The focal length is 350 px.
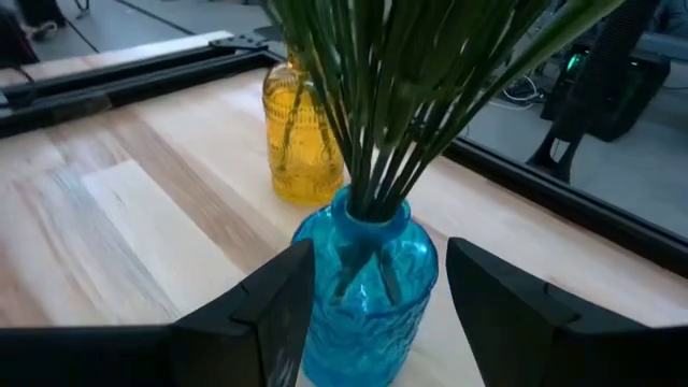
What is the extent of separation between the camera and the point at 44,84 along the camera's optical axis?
362mm

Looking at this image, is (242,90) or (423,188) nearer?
(423,188)

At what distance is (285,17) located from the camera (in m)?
0.085

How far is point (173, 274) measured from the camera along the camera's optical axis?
0.738 feet

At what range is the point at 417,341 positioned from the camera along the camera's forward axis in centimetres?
20.4

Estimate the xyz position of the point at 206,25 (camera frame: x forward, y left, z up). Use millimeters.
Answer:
(3149, 1295, 1551)

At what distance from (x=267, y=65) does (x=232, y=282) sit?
0.359 meters

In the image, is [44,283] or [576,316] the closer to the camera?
[576,316]

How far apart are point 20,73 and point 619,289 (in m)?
0.598

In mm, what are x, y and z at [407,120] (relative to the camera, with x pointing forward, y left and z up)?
(91, -15, 19)

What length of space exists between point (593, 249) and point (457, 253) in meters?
0.242

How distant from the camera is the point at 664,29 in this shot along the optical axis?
1859mm

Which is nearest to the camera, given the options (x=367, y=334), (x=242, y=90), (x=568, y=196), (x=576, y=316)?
(x=576, y=316)

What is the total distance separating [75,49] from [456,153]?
9.911 feet

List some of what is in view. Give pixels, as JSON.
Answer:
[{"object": "ribbed yellow glass bottle", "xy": [300, 149]}]

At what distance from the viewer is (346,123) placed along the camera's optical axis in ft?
0.325

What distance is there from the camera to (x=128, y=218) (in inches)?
10.16

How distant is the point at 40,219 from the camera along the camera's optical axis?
0.250 m
